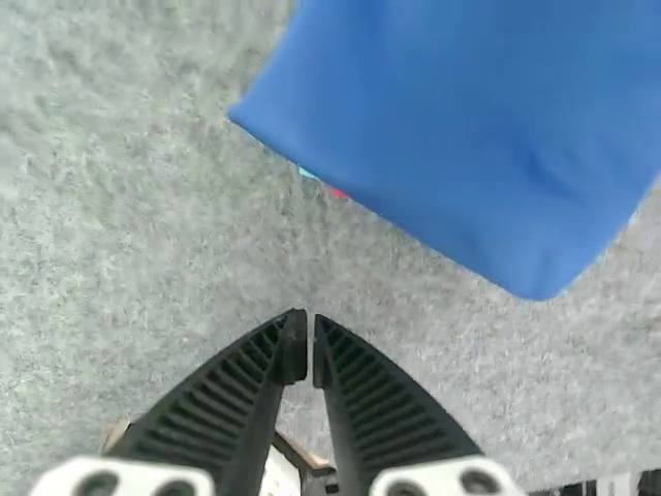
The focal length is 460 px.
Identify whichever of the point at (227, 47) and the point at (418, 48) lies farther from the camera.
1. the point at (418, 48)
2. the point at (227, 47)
2
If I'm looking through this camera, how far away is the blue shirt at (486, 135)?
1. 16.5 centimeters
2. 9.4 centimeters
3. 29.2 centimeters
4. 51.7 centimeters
1
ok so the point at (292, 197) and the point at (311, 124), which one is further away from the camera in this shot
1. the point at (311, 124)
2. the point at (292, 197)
2
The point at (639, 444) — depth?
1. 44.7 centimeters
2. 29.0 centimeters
2
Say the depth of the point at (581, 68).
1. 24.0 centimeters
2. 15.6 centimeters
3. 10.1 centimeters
2
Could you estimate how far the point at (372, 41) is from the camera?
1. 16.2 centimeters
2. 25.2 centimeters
1
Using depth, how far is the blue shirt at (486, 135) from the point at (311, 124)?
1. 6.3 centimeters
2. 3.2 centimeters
1
